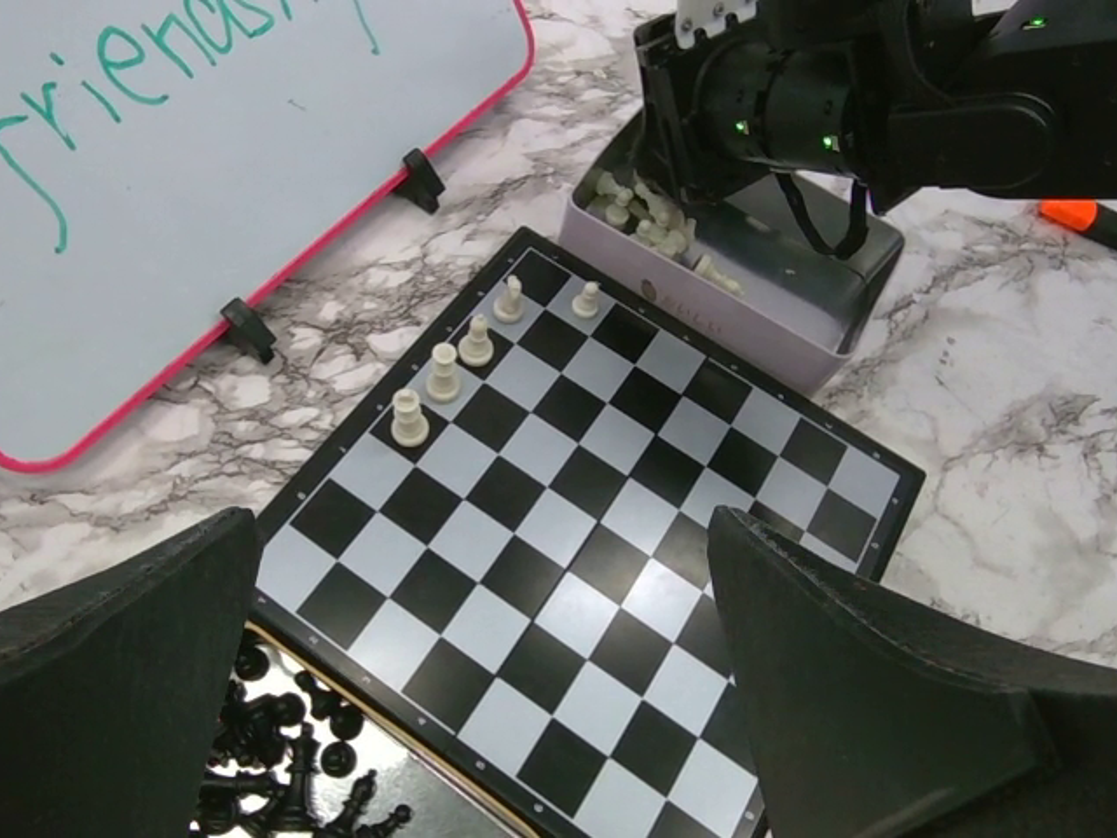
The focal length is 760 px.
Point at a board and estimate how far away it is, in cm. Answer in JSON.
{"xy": [487, 583], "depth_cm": 37.7}
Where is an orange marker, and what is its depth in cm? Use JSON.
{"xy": [1084, 217], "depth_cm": 54.6}
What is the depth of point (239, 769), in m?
0.338
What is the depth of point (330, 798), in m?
0.340
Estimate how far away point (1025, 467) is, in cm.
46.3
